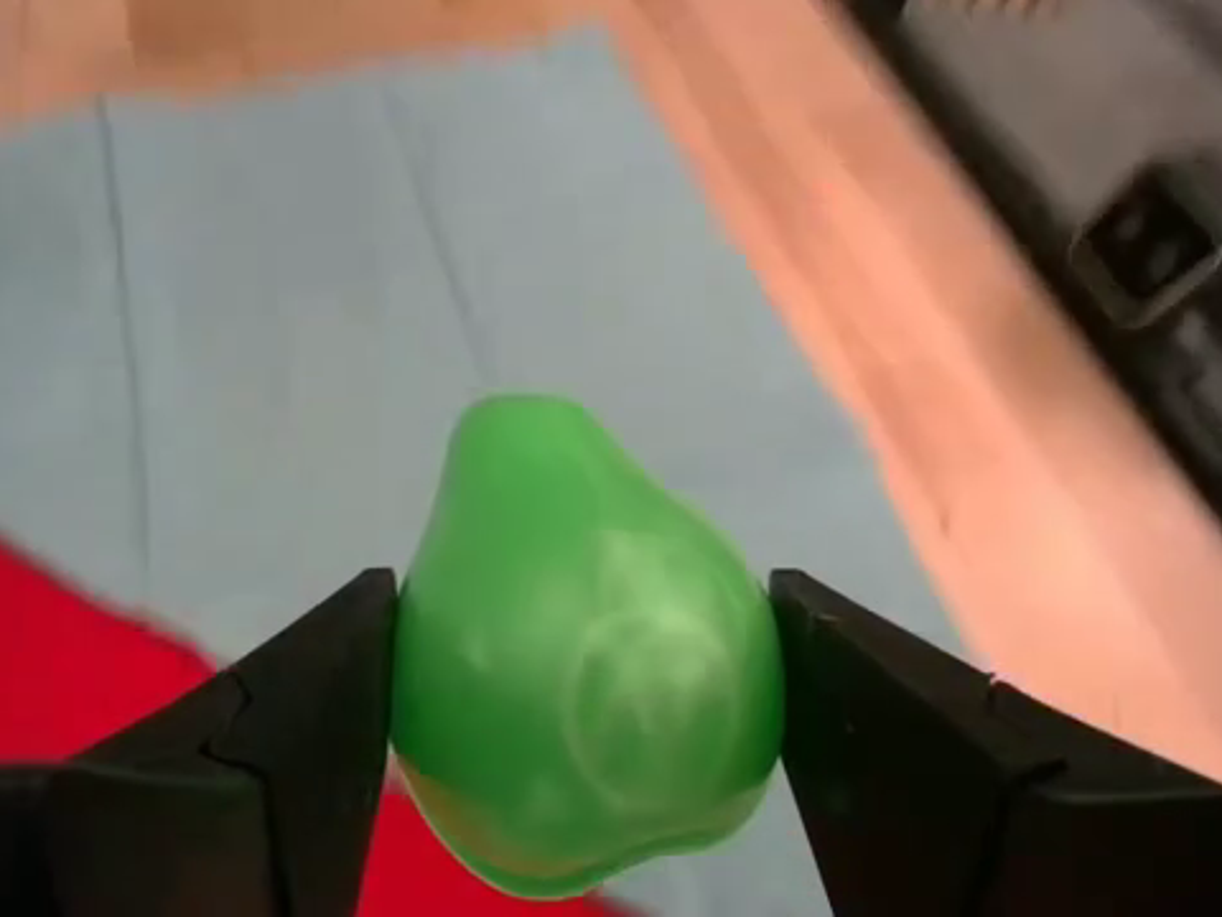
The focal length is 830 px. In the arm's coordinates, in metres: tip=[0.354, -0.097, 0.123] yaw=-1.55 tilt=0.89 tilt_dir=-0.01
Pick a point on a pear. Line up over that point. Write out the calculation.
Pear: pixel (589, 676)
Spot straight below the gripper: (585, 612)
Offset right in the picture ~ -0.002 m
Offset up in the picture ~ -0.015 m
Picture right, in the arm's axes = (cos(yaw), sin(yaw)) = (cos(-1.55), sin(-1.55)) = (0.021, -1.000)
Picture up, in the arm's axes = (-sin(yaw), cos(yaw)) = (1.000, 0.021)
Move = offset right * picture right + offset up * picture up = -0.002 * (0.021, -1.000) + (-0.015) * (1.000, 0.021) = (-0.015, 0.002) m
Goal = tip + move = (0.354, -0.097) + (-0.015, 0.002) = (0.339, -0.095) m
Length of the move = sqrt((-0.015)**2 + 0.002**2) = 0.015 m
Lined up already (within 0.02 m)? 0.015 < 0.02, so yes
